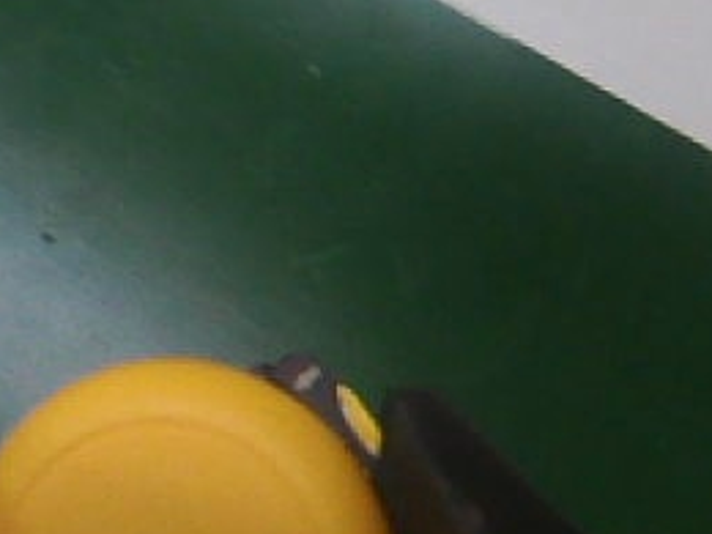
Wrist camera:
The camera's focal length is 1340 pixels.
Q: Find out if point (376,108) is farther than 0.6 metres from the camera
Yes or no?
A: No.
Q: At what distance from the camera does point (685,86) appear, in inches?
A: 14.2 inches.
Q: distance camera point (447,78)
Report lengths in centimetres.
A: 28.0 centimetres.
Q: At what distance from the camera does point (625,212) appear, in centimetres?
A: 27.9 centimetres.
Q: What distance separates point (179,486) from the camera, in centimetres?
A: 10.0 centimetres.
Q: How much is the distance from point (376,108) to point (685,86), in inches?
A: 4.6 inches.
